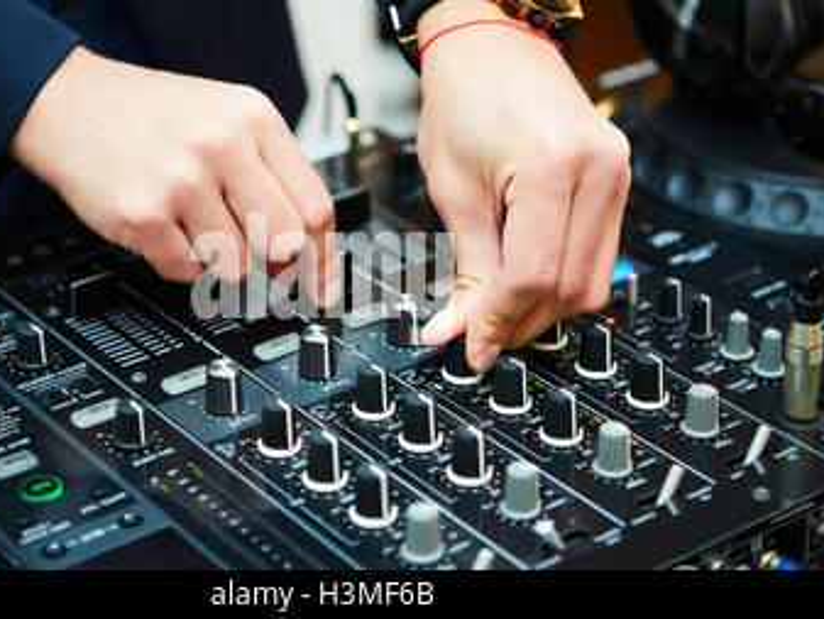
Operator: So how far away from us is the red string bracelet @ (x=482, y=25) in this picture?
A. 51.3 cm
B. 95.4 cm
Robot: B. 95.4 cm
